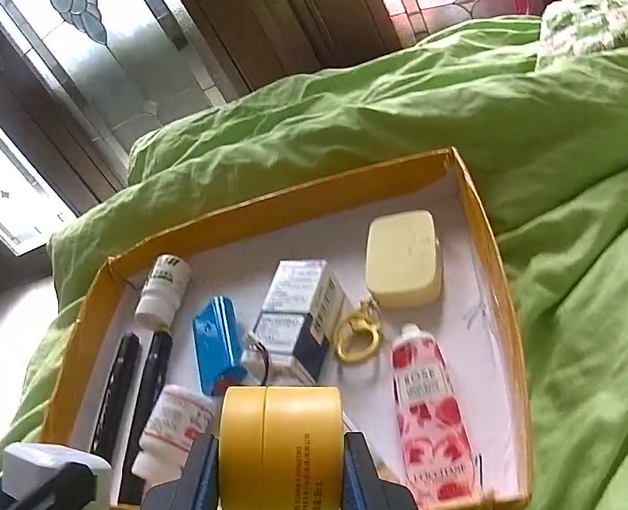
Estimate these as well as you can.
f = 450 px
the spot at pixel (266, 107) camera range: 54.9 cm
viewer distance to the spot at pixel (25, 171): 135.9 cm
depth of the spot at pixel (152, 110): 117.3 cm
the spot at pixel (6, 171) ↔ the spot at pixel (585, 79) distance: 171.7 cm
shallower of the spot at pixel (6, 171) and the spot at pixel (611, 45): the spot at pixel (611, 45)
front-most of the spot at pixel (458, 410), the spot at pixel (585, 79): the spot at pixel (458, 410)
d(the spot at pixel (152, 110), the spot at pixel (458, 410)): 119.8 cm
